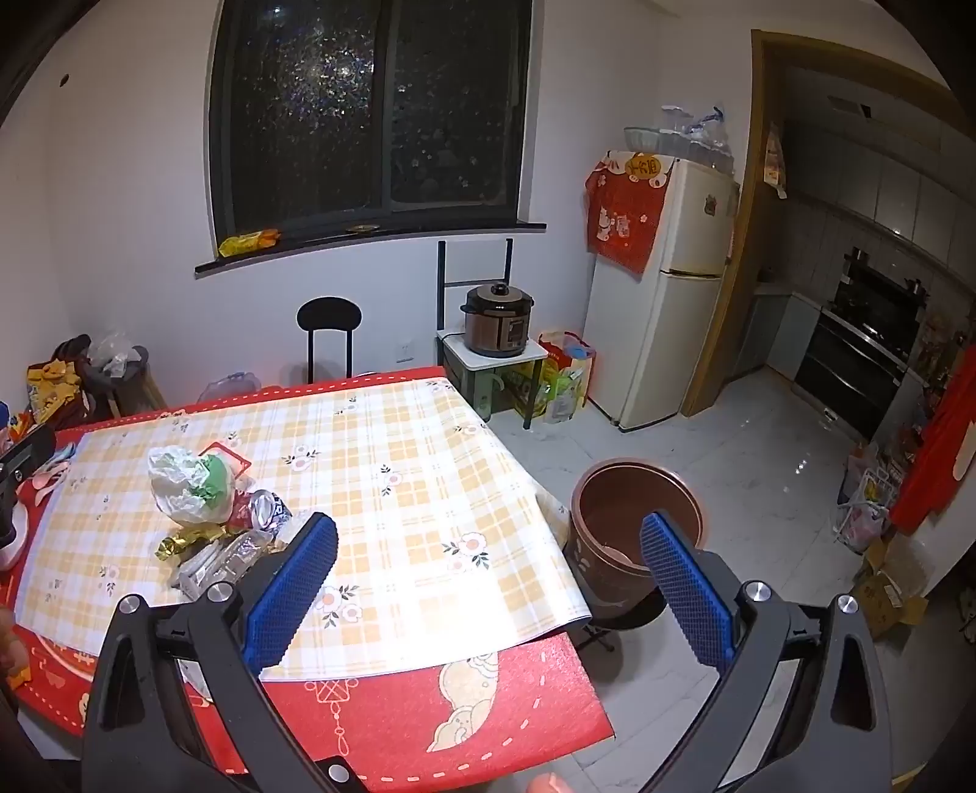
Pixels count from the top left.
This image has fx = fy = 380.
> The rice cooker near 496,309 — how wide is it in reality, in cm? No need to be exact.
Approx. 26 cm
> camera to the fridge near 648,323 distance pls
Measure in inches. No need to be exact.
Approx. 61 in
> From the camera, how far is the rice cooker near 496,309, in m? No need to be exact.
Approx. 1.43 m
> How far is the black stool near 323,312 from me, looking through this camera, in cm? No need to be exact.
Approx. 118 cm
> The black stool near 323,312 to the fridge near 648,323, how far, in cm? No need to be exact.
Approx. 134 cm
